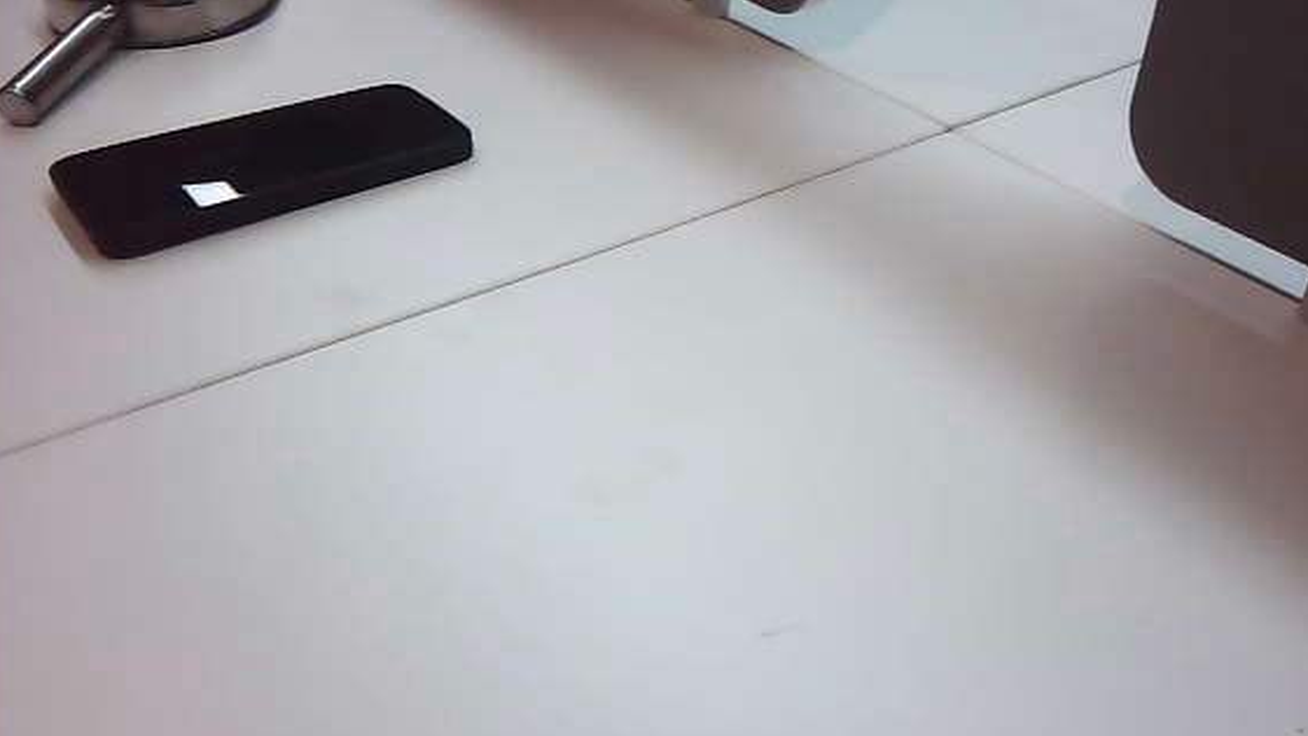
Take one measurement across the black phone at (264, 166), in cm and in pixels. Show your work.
Real size ≈ 16.1 cm
Edges: (73, 214), (454, 119)
Size in pixels = √((454 - 73)² + (214 - 119)²) = 393 px
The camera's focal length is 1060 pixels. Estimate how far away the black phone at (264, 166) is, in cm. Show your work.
Depth = focal length · real size / size in pixels = 1060 · 16.1 / 393 = 43.4 cm
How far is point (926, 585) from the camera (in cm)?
30.3
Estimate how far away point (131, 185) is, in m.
0.440
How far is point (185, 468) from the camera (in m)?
0.328
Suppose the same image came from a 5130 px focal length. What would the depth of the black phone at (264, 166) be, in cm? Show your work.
Depth = focal length · real size / size in pixels = 5130 · 16.1 / 393 = 210.2 cm
